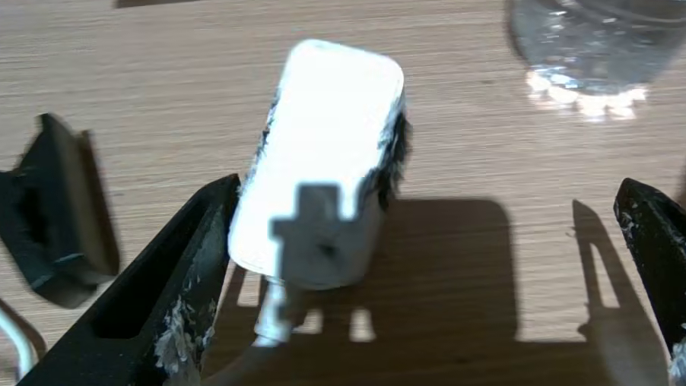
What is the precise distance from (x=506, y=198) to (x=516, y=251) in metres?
0.019

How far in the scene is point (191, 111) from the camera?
18.2 cm

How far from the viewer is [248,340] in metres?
0.142

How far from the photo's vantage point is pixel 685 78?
17.6 cm

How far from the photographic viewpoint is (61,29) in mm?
207

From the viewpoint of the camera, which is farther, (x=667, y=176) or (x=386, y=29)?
(x=386, y=29)

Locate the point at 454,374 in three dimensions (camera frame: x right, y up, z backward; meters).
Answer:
(0.031, -0.050, -0.132)

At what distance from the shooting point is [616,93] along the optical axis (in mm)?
172

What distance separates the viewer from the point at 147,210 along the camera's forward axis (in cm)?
16.4

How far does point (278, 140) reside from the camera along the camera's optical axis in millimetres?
108

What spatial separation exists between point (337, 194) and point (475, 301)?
0.207 ft

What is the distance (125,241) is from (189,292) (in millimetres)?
85

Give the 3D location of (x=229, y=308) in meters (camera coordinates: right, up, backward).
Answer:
(-0.033, -0.034, -0.146)

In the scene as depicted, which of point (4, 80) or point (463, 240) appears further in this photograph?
point (4, 80)

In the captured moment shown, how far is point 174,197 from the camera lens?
166 mm

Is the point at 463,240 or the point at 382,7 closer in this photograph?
the point at 463,240

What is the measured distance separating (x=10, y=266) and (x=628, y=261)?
0.189 m

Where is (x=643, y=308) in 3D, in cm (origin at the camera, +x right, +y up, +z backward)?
(8.9, -3.4, -13.6)

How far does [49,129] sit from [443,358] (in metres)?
0.136

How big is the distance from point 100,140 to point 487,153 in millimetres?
134

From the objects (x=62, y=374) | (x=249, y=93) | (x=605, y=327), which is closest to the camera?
(x=62, y=374)

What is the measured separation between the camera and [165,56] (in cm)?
19.6

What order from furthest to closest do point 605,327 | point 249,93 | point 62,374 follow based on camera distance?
point 249,93, point 605,327, point 62,374
